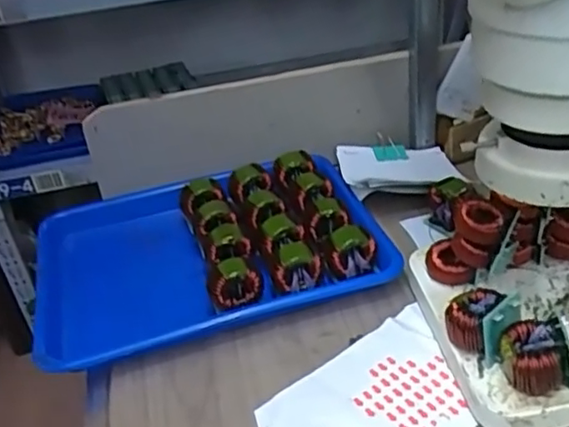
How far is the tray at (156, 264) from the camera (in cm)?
63.2
